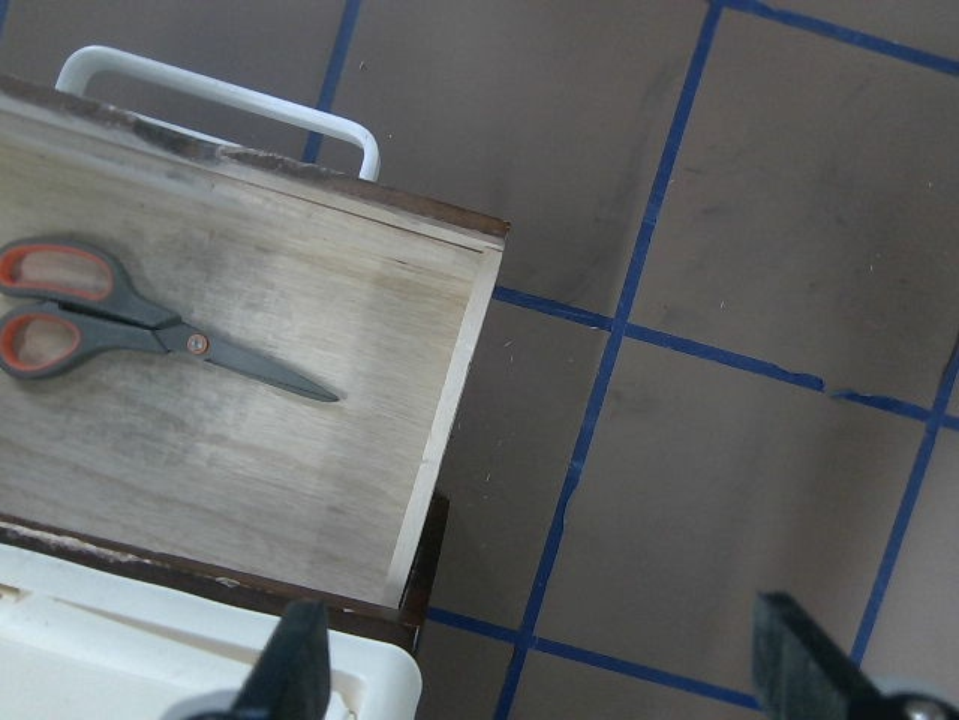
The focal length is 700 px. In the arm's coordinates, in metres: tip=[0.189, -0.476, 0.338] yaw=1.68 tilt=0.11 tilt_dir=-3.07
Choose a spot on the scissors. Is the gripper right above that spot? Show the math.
Scissors: pixel (92, 311)
Going straight down, the gripper lands at: (502, 445)
Offset right in the picture ≈ -0.221 m
Offset up in the picture ≈ 0.091 m
Picture right, in the arm's axes = (cos(yaw), sin(yaw)) = (cos(1.68), sin(1.68)) = (-0.109, 0.994)
Picture up, in the arm's axes = (-sin(yaw), cos(yaw)) = (-0.994, -0.109)
Move = offset right · picture right + offset up · picture up = -0.221 · (-0.109, 0.994) + 0.091 · (-0.994, -0.109) = (-0.066, -0.230) m
Goal = tip + move = (0.189, -0.476) + (-0.066, -0.230) = (0.123, -0.706) m
Length of the move = √((-0.066)² + (-0.230)²) = 0.239 m
Lined up (within 0.02 m)? 0.239 ≥ 0.02, so no
